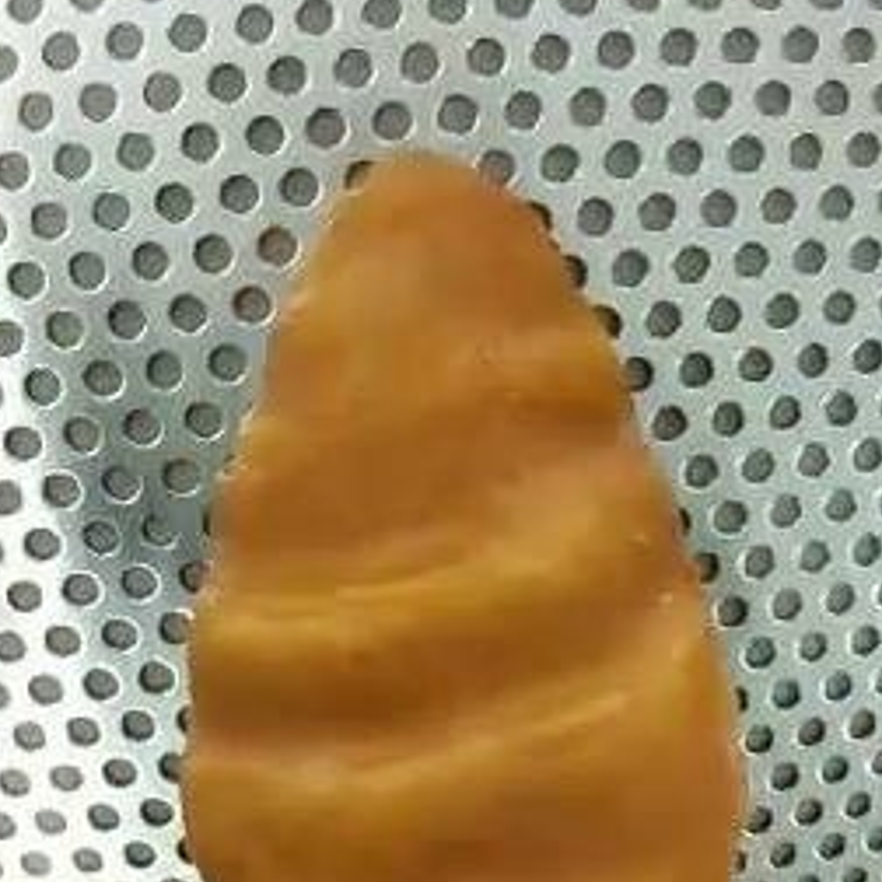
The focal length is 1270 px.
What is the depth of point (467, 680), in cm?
13.1
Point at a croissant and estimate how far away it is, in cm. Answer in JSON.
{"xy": [463, 670], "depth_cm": 13.1}
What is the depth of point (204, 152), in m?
0.148
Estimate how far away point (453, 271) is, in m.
0.131
